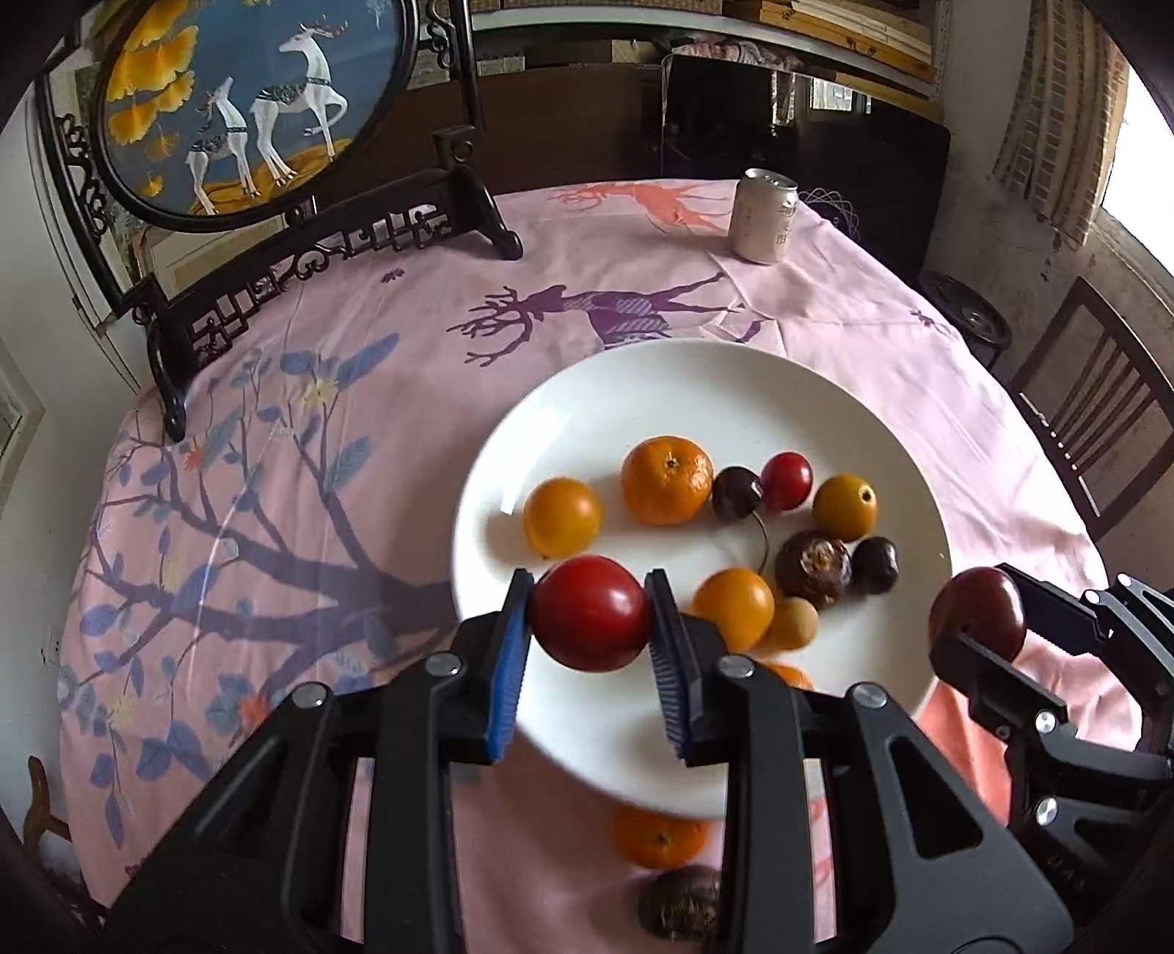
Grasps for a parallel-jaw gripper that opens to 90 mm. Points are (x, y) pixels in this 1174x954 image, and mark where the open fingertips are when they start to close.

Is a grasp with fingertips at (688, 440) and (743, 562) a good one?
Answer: Yes

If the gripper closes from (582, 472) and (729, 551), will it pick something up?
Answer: Yes

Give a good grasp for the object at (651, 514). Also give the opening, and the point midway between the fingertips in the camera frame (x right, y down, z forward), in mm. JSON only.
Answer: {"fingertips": [[613, 472], [762, 529]], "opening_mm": 84, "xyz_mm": [52, 18, 228]}

